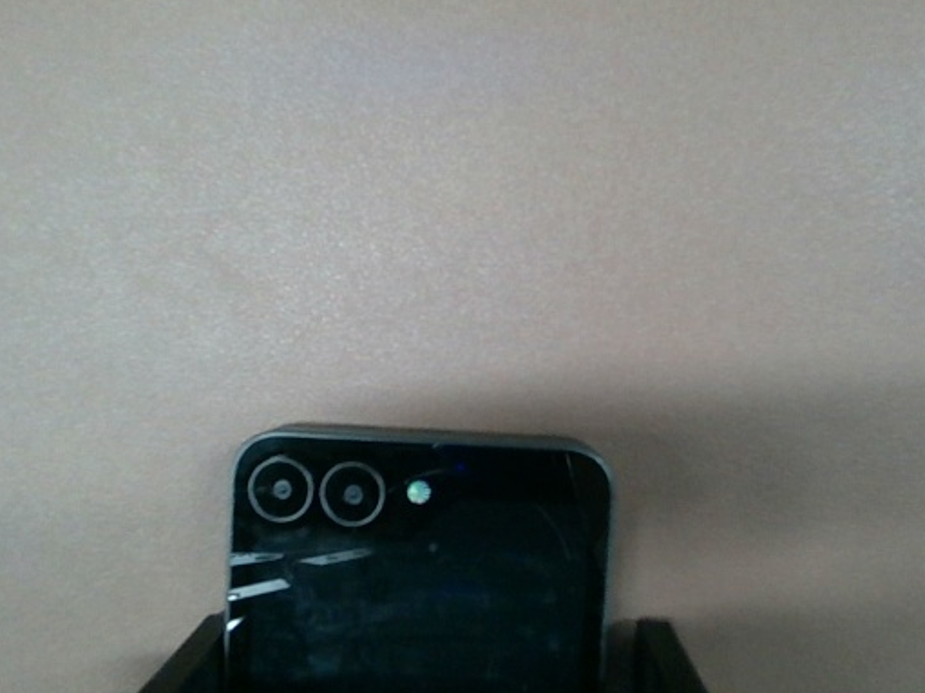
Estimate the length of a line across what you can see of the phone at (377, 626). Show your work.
Real span ≈ 7.0 cm
Opposite edges: (226, 619), (602, 637)
Apparent span = sqrt((602 - 226)^2 + (637 - 619)^2) = 376 px
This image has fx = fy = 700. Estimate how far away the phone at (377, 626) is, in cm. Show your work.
Distance from the camera = focal length * real span / apparent span = 700 * 7.0 / 376 = 13.0 cm
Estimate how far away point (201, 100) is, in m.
0.140
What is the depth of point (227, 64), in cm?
14.0
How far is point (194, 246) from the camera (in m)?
0.141
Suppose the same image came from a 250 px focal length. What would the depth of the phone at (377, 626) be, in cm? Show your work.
Distance from the camera = focal length * real span / apparent span = 250 * 7.0 / 376 = 4.7 cm
